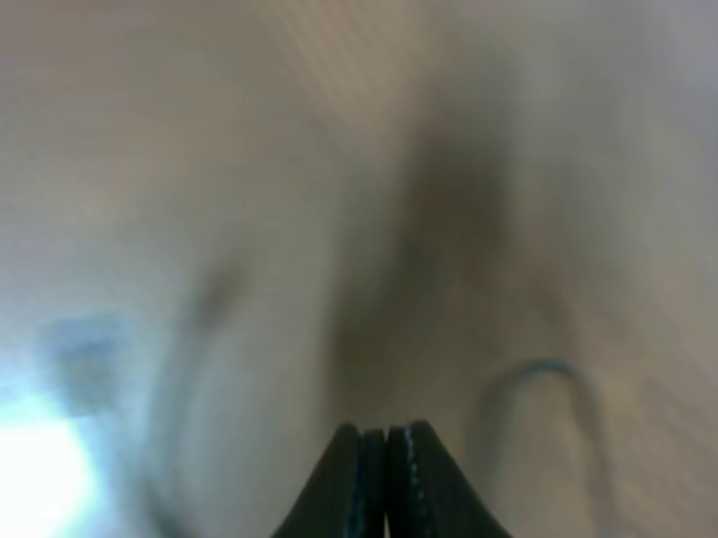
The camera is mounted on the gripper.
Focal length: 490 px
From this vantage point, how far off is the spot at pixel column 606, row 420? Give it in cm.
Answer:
~27.3 cm
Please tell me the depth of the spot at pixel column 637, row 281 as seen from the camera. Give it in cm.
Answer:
~29.1 cm
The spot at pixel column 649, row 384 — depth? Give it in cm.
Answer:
~28.5 cm
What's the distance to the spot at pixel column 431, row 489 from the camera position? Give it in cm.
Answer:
~6.3 cm
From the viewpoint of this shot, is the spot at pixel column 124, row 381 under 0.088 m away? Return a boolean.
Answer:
false
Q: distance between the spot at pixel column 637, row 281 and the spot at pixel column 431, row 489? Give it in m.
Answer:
~0.281 m
